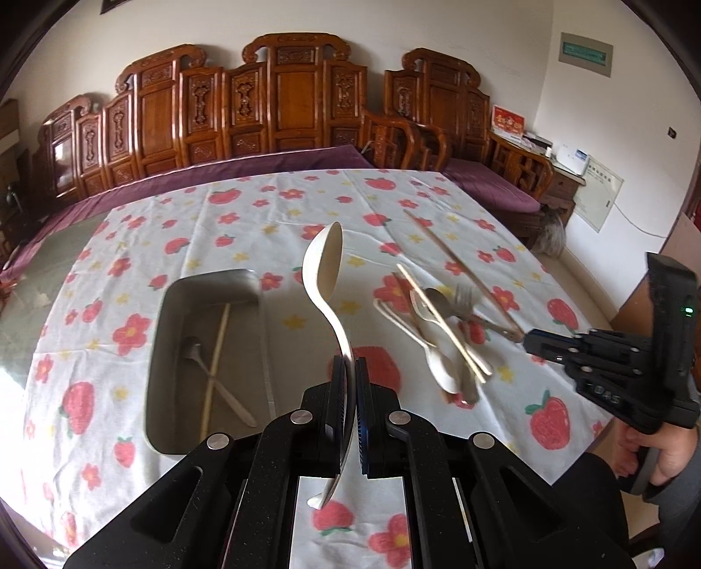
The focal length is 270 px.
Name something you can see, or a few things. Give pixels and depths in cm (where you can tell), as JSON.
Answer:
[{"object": "chopstick", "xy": [218, 346], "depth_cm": 28.4}, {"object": "cream rice paddle", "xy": [323, 263]}, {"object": "cream spoon", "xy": [440, 365], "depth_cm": 27.6}, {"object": "metal spoon", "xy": [196, 352], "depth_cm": 26.9}, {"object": "steel tray", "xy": [167, 306], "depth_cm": 26.3}]

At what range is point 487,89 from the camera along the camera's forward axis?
1.155 m

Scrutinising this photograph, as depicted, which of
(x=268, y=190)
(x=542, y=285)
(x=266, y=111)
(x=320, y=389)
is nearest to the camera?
(x=320, y=389)

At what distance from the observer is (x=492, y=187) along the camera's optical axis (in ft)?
3.255

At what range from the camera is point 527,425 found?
9.55 inches

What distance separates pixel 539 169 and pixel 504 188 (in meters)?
0.334

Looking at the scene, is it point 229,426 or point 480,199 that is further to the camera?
point 480,199

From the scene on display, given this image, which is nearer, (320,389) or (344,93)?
(320,389)

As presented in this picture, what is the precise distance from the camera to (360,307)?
350 mm

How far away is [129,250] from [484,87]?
1931mm

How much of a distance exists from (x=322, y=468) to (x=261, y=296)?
0.865 ft

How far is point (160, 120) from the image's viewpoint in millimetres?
849

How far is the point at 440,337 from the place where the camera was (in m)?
0.326

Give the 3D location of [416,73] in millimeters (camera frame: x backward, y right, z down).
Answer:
(-1039, 358, -1206)

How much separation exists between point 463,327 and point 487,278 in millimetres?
137

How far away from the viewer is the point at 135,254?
15.34 inches

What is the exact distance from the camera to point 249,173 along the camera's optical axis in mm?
916

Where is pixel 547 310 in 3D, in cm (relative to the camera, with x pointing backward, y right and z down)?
(-38.0, 34.7, 2.2)
